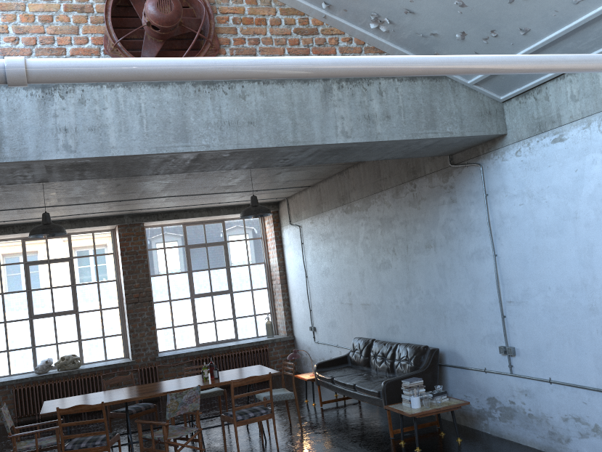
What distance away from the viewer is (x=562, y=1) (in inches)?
205

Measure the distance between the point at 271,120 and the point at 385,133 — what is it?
3.90ft

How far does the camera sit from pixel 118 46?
578cm

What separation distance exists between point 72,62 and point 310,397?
32.0 feet

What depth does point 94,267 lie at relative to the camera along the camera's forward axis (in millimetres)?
14141

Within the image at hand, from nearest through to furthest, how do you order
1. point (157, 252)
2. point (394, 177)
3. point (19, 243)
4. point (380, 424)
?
point (380, 424)
point (394, 177)
point (19, 243)
point (157, 252)

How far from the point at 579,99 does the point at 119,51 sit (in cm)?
423

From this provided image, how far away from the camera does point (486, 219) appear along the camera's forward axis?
741 centimetres

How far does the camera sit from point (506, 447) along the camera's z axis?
7.20 meters

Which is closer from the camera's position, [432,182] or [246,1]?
[246,1]

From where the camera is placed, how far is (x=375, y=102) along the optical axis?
6509mm

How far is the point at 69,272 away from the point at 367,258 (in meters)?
7.01

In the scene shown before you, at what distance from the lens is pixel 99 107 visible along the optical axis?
5.61 m

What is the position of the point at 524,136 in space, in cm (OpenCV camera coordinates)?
(233, -93, 674)

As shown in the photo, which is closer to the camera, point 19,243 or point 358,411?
point 358,411

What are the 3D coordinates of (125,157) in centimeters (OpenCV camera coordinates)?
(-157, -61, 572)

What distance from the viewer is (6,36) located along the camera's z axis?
18.1 feet

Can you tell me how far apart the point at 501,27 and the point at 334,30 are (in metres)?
1.66

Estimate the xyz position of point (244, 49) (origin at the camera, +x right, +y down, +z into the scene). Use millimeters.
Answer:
(-547, -1706, 6227)

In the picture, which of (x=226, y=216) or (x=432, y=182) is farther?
(x=226, y=216)

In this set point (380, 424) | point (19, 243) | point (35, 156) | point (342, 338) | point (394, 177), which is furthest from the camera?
point (19, 243)

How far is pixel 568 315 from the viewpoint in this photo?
251 inches

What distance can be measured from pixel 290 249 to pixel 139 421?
694 cm
